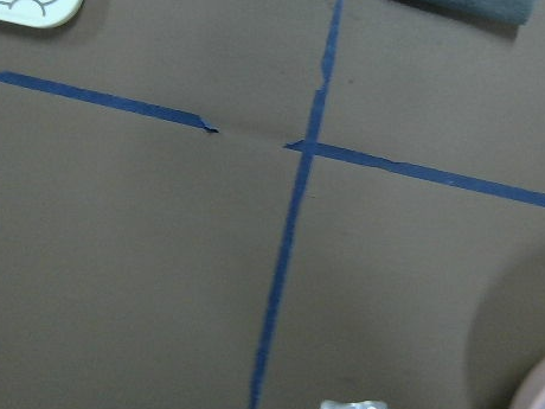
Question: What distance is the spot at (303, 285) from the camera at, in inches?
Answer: 17.1 in.

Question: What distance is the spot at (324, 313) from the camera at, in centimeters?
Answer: 43.4 cm.

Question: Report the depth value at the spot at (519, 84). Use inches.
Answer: 16.0 in.

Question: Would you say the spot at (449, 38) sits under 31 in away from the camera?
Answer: Yes.

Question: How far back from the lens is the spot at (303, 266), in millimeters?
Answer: 434 mm.

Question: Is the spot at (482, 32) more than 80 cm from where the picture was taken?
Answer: No.

